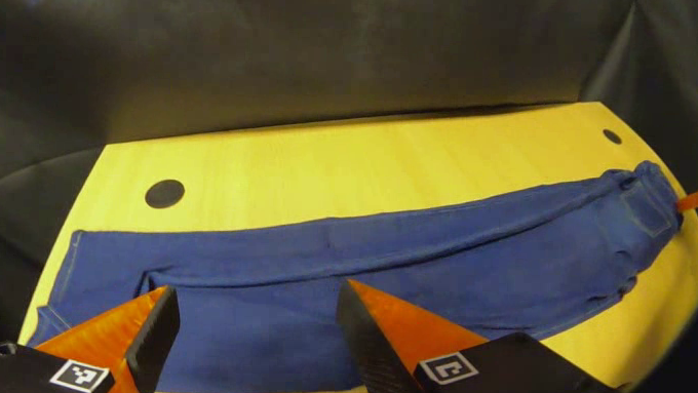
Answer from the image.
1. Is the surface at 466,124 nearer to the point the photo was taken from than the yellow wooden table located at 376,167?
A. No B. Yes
A
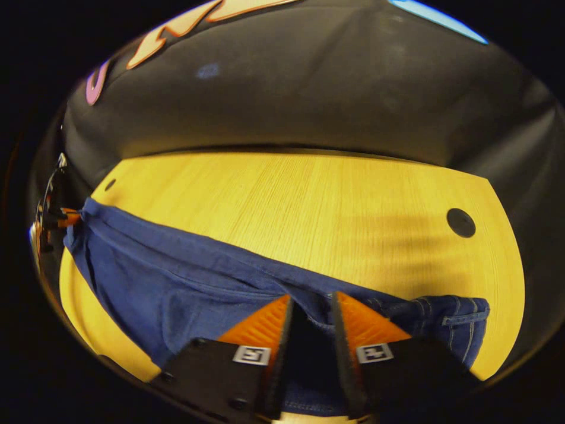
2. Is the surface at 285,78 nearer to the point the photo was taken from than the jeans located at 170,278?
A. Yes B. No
B
